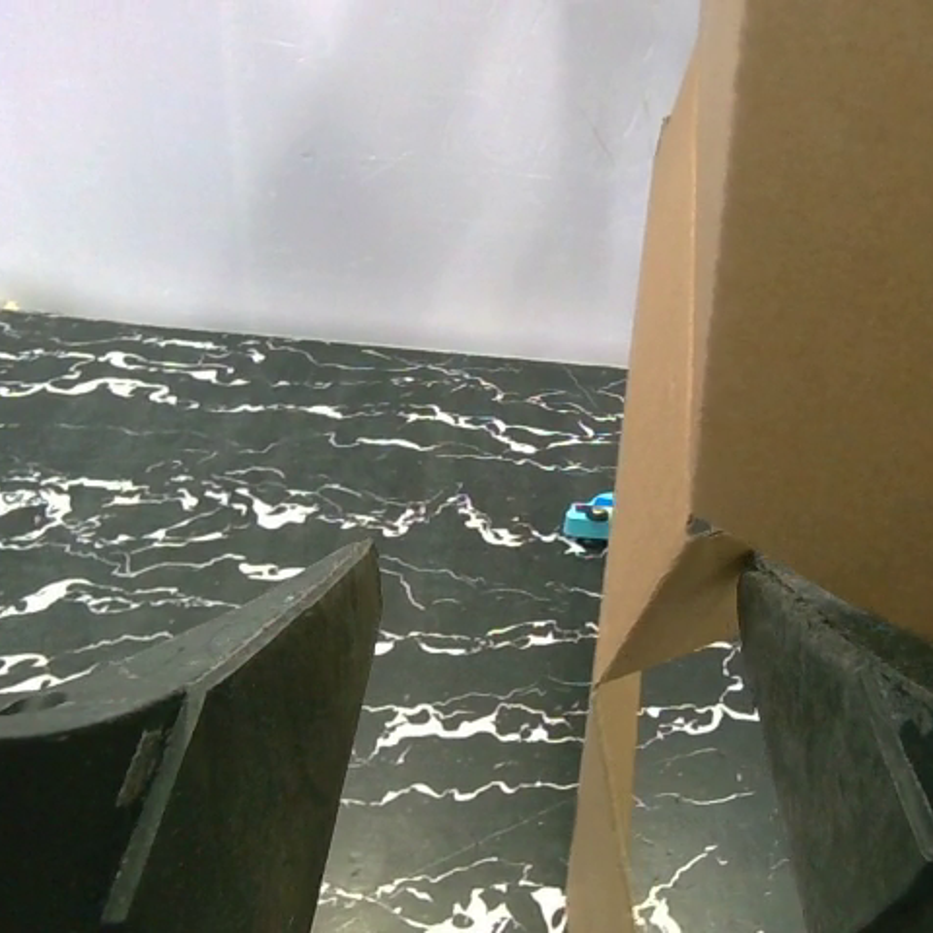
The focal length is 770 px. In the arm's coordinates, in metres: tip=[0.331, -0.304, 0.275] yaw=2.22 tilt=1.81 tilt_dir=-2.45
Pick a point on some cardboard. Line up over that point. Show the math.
Cardboard: at (916, 354)
Going straight down, the gripper lands: below the picture
Error right in the picture: about 0.036 m
Error up in the picture: about -0.024 m, after correcting for the viewing angle (in raw pixels, the point is above the landing spot)
Picture right, in the arm's axes = (cos(yaw), sin(yaw)) = (cos(2.22), sin(2.22)) = (-0.605, 0.797)
Picture up, in the arm's axes = (-sin(yaw), cos(yaw)) = (-0.797, -0.605)
Move = error right * picture right + error up * picture up = 0.036 * (-0.605, 0.797) + (-0.024) * (-0.797, -0.605) = (-0.003, 0.043) m
New position = tip + move = (0.331, -0.304) + (-0.003, 0.043) = (0.328, -0.261) m
Distance to move = sqrt((-0.003)^2 + 0.043^2) = 0.043 m
Lined up already (within 0.02 m)? 0.043 >= 0.02, so no
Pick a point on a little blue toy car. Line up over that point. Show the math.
Little blue toy car: at (587, 519)
Going straight down, the gripper lands: below the picture
Error right in the picture: about 0.052 m
Error up in the picture: about 0.303 m
Picture right, in the arm's axes = (cos(yaw), sin(yaw)) = (cos(2.22), sin(2.22)) = (-0.605, 0.797)
Picture up, in the arm's axes = (-sin(yaw), cos(yaw)) = (-0.797, -0.605)
Move = error right * picture right + error up * picture up = 0.052 * (-0.605, 0.797) + 0.303 * (-0.797, -0.605) = (-0.273, -0.142) m
New position = tip + move = (0.331, -0.304) + (-0.273, -0.142) = (0.058, -0.446) m
Distance to move = sqrt((-0.273)^2 + (-0.142)^2) = 0.308 m
Lined up already (within 0.02 m)? 0.308 >= 0.02, so no
